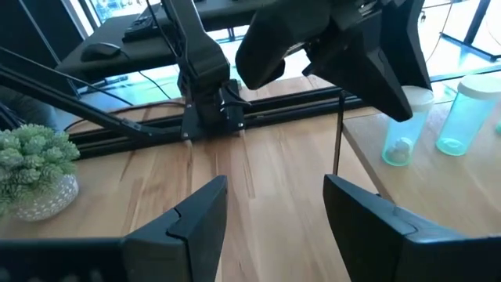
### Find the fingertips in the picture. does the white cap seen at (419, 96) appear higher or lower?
Higher

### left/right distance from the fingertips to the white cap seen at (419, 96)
Right by 4.1 inches

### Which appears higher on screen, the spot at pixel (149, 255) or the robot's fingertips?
The robot's fingertips

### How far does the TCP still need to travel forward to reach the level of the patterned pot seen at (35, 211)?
8.3 inches

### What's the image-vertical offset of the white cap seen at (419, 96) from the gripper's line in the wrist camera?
Up by 0.9 inches

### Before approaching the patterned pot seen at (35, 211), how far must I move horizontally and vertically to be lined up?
Left by 13.1 inches, then down by 6.6 inches

